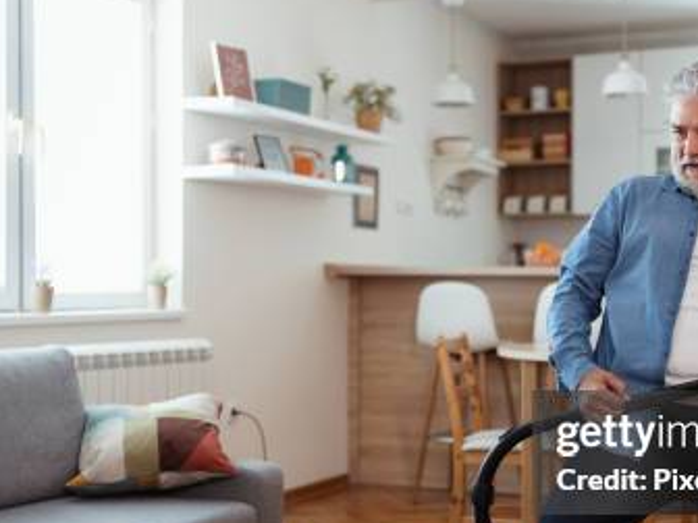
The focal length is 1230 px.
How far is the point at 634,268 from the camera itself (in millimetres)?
2415

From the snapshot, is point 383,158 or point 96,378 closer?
point 96,378

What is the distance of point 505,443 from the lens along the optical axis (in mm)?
2425

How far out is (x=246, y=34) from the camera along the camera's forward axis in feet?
17.9

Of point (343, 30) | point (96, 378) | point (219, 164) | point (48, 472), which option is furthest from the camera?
point (343, 30)

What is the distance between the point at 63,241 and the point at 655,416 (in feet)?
9.33

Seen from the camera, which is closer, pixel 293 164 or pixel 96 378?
pixel 96 378

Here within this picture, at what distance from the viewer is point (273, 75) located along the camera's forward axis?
223 inches

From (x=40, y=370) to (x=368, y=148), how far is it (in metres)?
3.30

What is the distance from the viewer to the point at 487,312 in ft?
18.5

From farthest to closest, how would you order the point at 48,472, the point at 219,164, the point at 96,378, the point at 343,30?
the point at 343,30 → the point at 219,164 → the point at 96,378 → the point at 48,472

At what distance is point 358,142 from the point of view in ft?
20.6

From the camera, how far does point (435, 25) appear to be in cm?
746

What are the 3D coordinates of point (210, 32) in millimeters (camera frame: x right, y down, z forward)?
(-573, -954, 5220)

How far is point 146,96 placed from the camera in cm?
505

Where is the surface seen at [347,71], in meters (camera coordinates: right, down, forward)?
(0.00, -0.97, 6.36)

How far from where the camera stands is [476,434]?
458 centimetres

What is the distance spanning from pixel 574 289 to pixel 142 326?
8.61ft

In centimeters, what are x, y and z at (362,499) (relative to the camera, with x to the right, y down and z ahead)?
(6, 113, 582)

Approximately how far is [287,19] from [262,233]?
1.03 metres

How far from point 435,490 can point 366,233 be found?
1.43 meters

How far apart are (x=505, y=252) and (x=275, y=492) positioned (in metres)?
5.25
